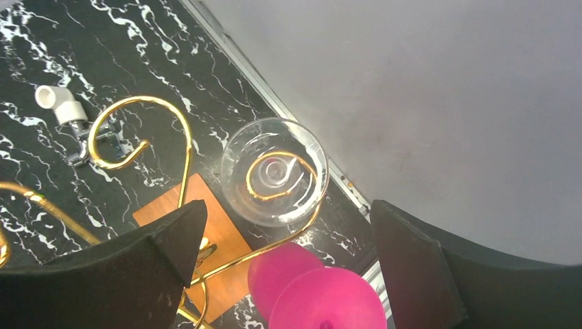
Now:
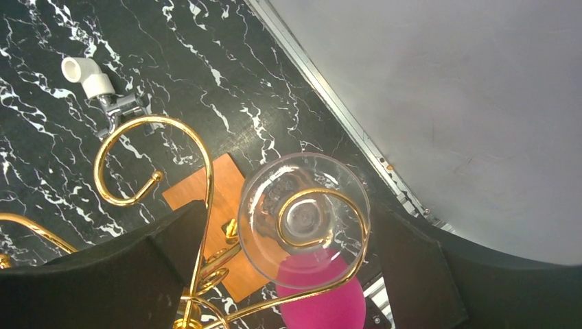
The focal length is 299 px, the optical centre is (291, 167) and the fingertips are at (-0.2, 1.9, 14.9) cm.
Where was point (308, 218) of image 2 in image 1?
[276, 171]
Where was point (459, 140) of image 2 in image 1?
[398, 137]
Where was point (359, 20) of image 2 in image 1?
[311, 46]
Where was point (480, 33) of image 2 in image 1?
[395, 41]
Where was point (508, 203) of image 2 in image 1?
[443, 189]
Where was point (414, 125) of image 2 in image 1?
[364, 134]
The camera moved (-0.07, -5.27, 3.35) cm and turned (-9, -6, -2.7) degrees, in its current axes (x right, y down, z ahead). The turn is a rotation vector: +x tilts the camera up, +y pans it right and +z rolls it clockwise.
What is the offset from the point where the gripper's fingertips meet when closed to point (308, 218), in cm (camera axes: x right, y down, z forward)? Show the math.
In image 1: (276, 171)
Lens distortion: small
Without the rotation = (276, 171) rotated by (9, 6, 2.7) degrees = (308, 124)
Shift in y = 124 - 218 = -94 px
Pixels from centre = 124 - 167 = -43 px
Depth = (focal length * move down - pixels from centre * move ahead) / shift = (299 * (-5.27) - (-43) * 3.35) / (-94) = (-1575.73 - (-144.05)) / (-94) = -1431.68 / (-94) = 15.2 cm
Right of the camera = (x - centre x) * depth / focal length = (308 - 291) * 15.2 / 299 = 0.9 cm
Down from the camera = (y - centre y) * depth / focal length = (218 - 167) * 15.2 / 299 = 2.6 cm
Offset = (right, down, depth) - fingertips = (0.9, 2.6, 15.2) - (-0.2, 1.9, 14.9) = (1.1, 0.7, 0.3) cm
If I closed now, would that point be between the fingertips? yes
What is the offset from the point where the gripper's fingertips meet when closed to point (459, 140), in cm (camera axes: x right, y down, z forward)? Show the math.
In image 1: (398, 137)
Lens distortion: small
Without the rotation = (398, 137) rotated by (9, 6, 2.7) degrees = (441, 92)
Shift in y = 92 - 140 = -48 px
Pixels from centre = 92 - 167 = -75 px
Depth = (focal length * move down - pixels from centre * move ahead) / shift = (299 * (-5.27) - (-75) * 3.35) / (-48) = (-1575.73 - (-251.25)) / (-48) = -1324.48 / (-48) = 27.6 cm
Right of the camera ~ 15.6 cm
Down from the camera ~ -2.6 cm
Offset = (right, down, depth) - fingertips = (15.6, -2.6, 27.6) - (-0.2, 1.9, 14.9) = (15.8, -4.5, 12.7) cm
If I closed now, would that point be between the fingertips? no
